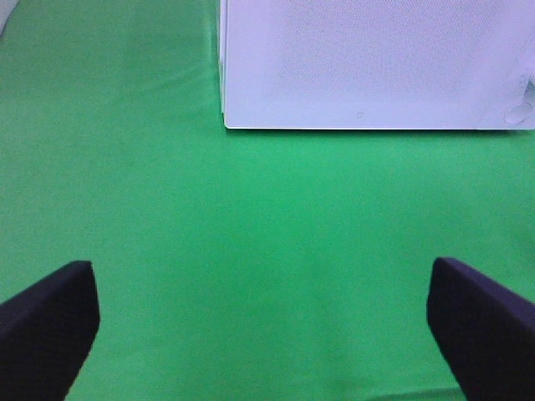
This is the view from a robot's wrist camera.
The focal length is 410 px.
Pointing the fingers straight at the white microwave near <376, 58> calls for a shift of 0.123 m right and 0.039 m up.
The forward offset of the green cloth near <251, 209> from the gripper's fingertips along the approach axis is 0.300 m.
The approach-axis offset between the TCP and the white microwave near <376, 58> is 0.356 m.
Relative to the end effector, the green cloth near <251, 209> falls on the left.
